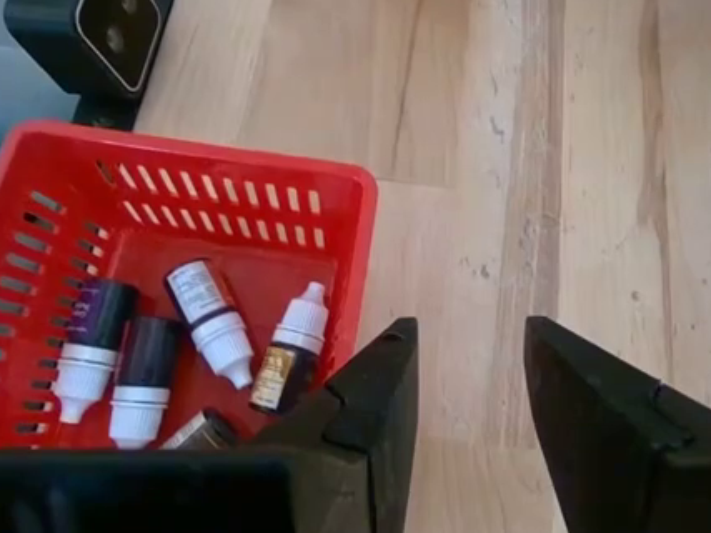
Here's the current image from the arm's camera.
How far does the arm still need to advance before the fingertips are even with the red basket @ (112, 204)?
90 mm

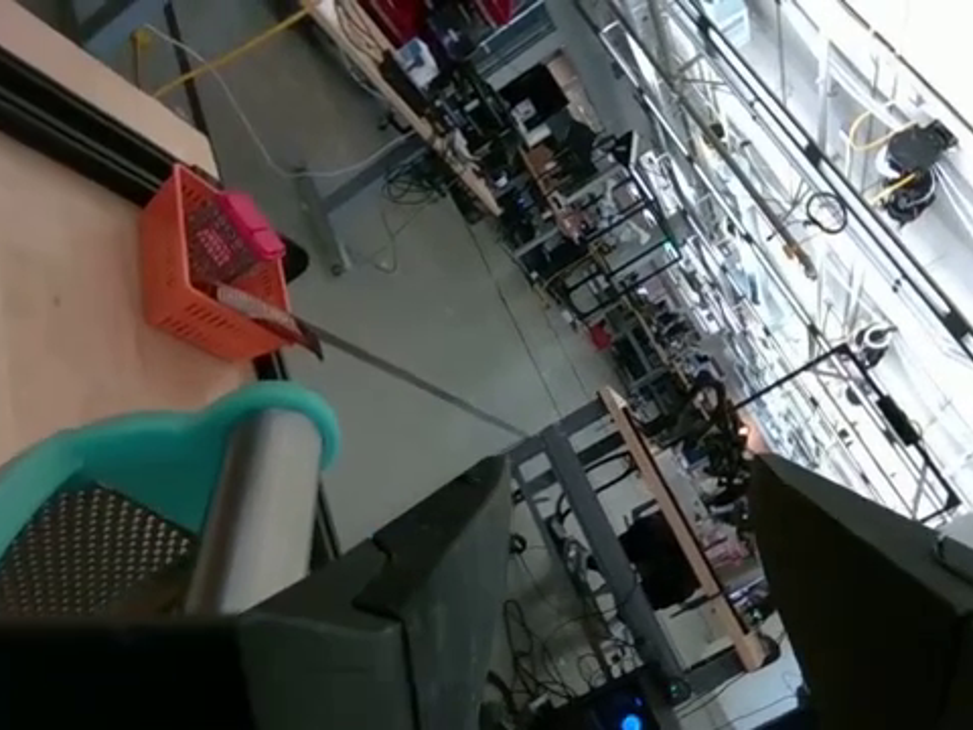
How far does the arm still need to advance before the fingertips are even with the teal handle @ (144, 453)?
58 mm

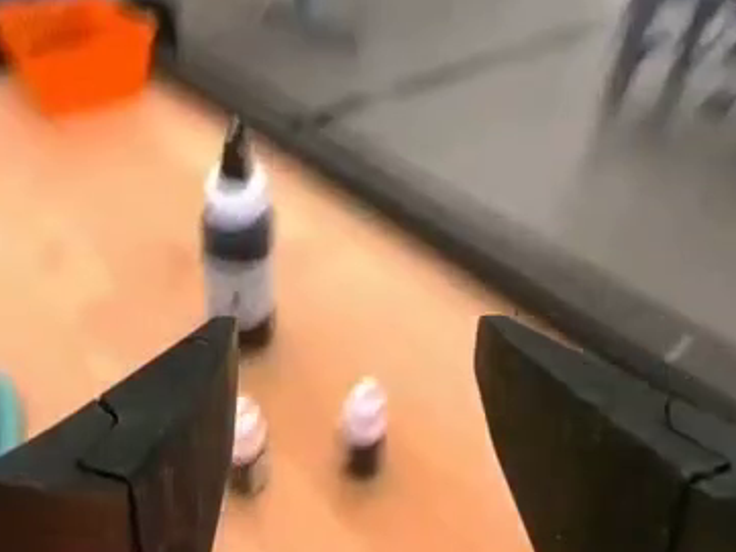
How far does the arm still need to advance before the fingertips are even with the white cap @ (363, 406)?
140 mm

